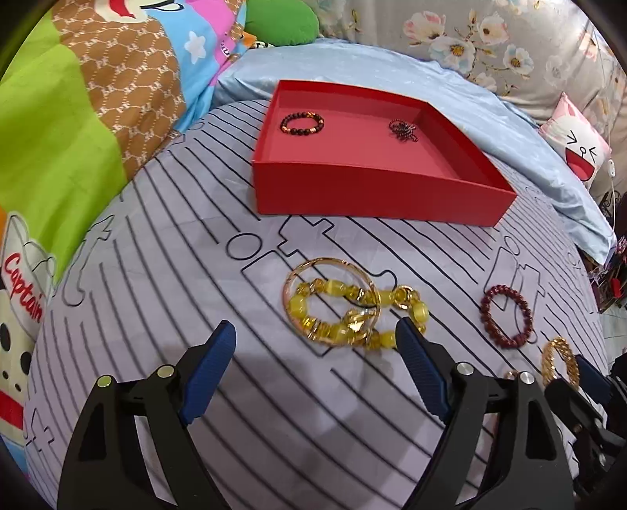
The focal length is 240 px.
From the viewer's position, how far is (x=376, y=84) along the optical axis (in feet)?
1.184

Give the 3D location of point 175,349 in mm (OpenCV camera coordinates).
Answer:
(-82, 56, 119)

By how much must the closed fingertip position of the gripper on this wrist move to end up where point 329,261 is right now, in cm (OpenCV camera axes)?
(1.1, -3.1, 3.4)

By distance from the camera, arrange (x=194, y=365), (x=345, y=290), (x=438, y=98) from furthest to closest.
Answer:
1. (x=438, y=98)
2. (x=345, y=290)
3. (x=194, y=365)

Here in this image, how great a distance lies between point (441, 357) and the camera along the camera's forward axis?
77mm

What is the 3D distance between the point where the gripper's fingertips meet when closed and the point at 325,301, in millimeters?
20

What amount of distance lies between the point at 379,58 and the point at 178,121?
2.555ft

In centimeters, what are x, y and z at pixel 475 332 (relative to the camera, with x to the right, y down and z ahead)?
(11.8, 5.6, 14.1)

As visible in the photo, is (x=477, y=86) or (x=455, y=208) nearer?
(x=455, y=208)

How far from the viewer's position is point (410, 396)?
116 millimetres

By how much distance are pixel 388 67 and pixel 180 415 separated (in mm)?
820

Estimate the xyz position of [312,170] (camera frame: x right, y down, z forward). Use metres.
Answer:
(-0.001, -0.055, 0.151)

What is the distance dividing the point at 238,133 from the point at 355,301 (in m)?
0.244

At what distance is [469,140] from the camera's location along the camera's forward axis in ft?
0.744

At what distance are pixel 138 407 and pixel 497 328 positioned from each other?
218 mm

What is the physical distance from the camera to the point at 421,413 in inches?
4.30

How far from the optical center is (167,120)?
0.792ft

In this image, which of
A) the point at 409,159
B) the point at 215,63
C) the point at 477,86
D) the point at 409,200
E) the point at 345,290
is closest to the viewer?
the point at 345,290

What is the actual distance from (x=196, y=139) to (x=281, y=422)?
30.3cm

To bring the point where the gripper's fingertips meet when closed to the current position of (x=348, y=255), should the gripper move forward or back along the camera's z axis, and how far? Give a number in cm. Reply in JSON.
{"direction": "forward", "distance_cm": 3.9}

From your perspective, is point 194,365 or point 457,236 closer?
point 194,365

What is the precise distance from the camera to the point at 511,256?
0.187 metres

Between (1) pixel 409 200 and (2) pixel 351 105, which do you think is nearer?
(1) pixel 409 200

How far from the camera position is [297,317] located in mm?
137

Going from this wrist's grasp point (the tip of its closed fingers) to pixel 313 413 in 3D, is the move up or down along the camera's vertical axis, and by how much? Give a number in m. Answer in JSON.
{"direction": "down", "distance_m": 0.050}

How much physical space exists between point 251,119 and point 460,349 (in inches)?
13.90

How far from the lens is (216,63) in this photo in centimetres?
31.8
